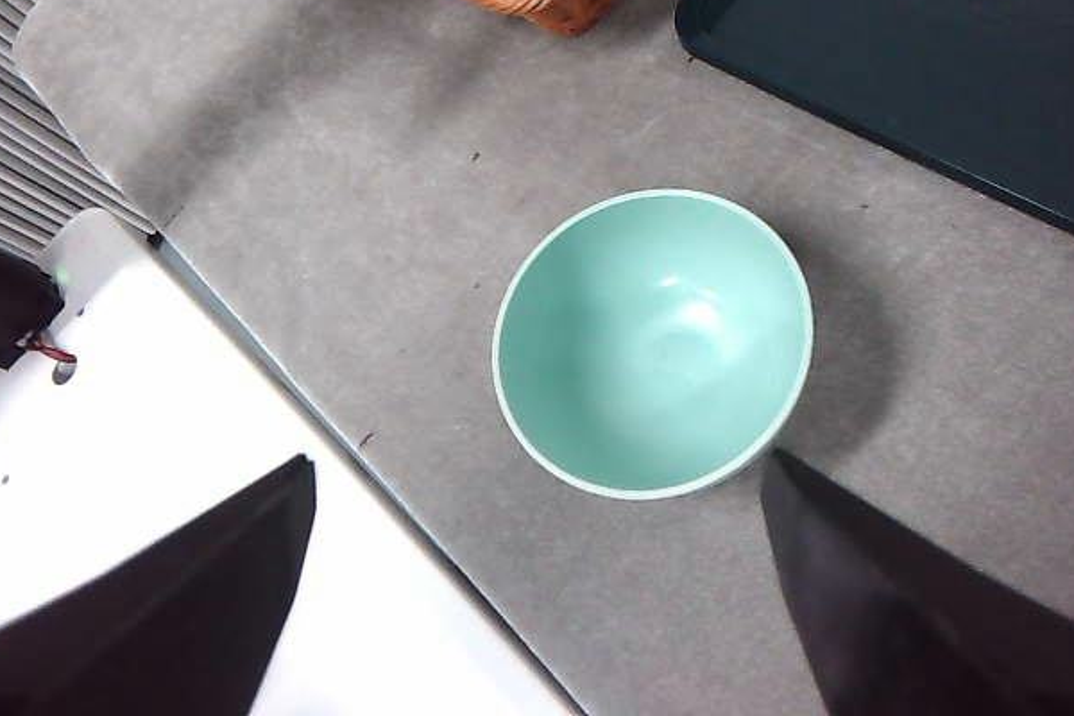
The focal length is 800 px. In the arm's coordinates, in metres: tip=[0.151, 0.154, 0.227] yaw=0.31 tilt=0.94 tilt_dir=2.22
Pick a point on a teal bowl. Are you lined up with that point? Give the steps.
Teal bowl: at (654, 340)
Going straight down, the gripper lands at: (779, 623)
Offset right in the image ≈ -0.035 m
Offset up in the image ≈ 0.112 m
Image right, in the arm's axes = (cos(yaw), sin(yaw)) = (cos(0.31), sin(0.31)) = (0.952, 0.305)
Image up, in the arm's axes = (-sin(yaw), cos(yaw)) = (-0.305, 0.952)
Move = offset right × image right + offset up × image up = -0.035 × (0.952, 0.305) + 0.112 × (-0.305, 0.952) = (-0.067, 0.096) m
Goal = tip + move = (0.151, 0.154) + (-0.067, 0.096) = (0.084, 0.250) m
Length of the move = √((-0.067)² + 0.096²) = 0.117 m
Lined up (within 0.02 m)? 0.117 ≥ 0.02, so no
